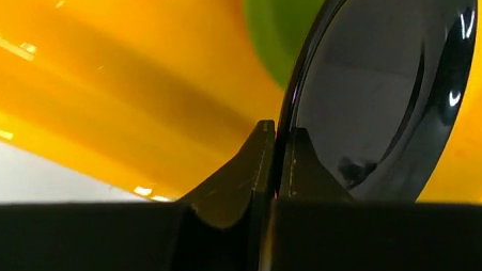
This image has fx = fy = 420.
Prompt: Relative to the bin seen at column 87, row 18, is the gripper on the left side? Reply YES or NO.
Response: NO

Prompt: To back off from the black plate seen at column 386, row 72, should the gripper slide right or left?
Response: left

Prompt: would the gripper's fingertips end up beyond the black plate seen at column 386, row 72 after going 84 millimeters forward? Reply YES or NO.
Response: YES

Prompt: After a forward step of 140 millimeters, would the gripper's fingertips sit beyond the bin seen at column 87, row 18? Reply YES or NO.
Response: YES

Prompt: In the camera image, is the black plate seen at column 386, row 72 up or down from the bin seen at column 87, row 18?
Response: down

